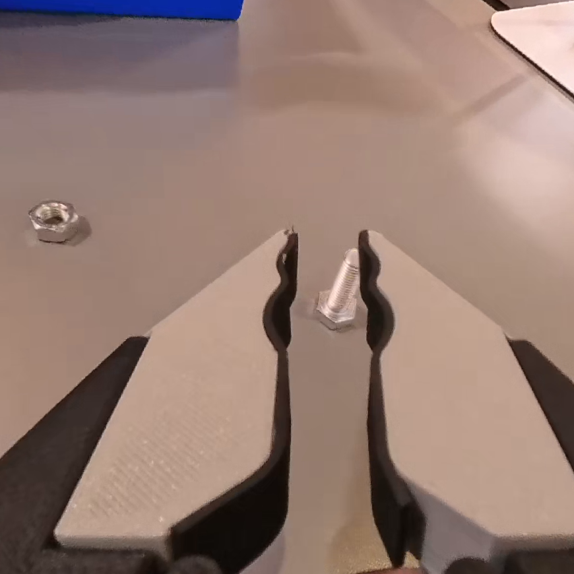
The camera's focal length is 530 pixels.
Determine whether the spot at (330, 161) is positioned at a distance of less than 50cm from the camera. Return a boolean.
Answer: true
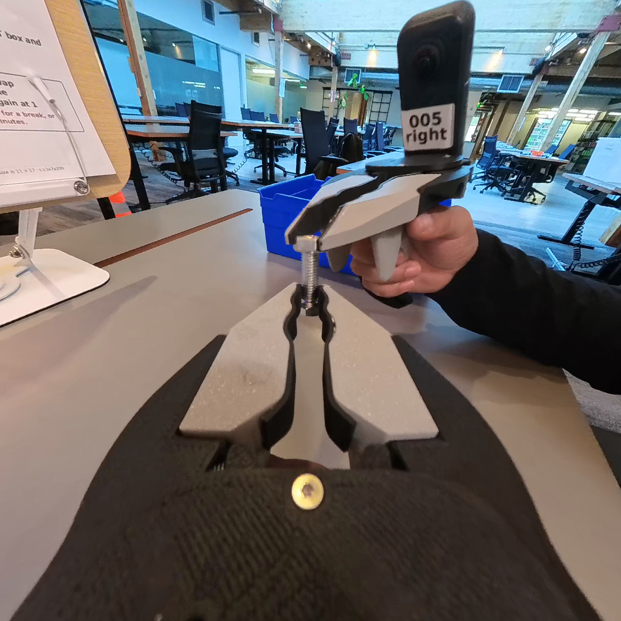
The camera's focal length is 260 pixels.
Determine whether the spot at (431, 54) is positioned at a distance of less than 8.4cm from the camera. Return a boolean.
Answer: false
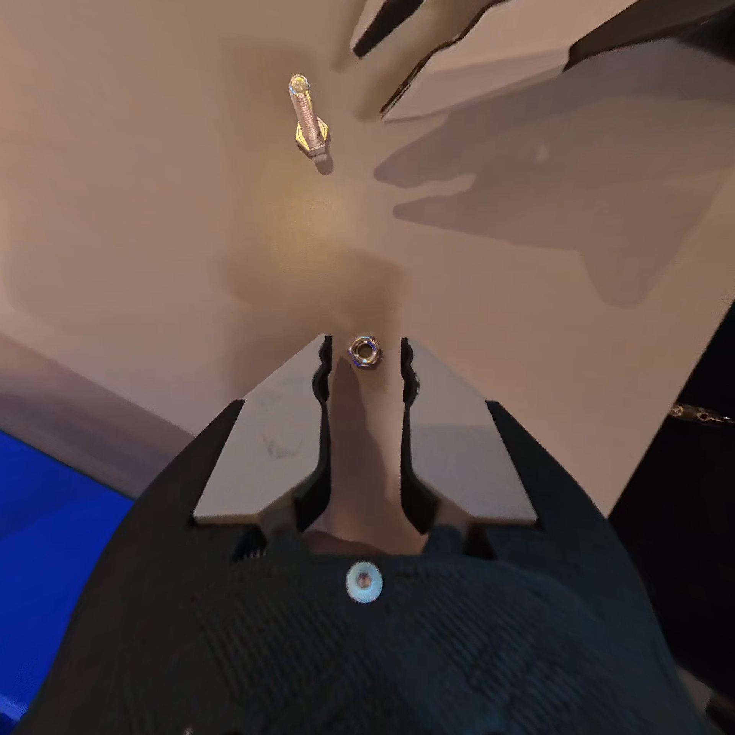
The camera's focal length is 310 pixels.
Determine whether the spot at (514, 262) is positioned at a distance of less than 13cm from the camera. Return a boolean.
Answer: false
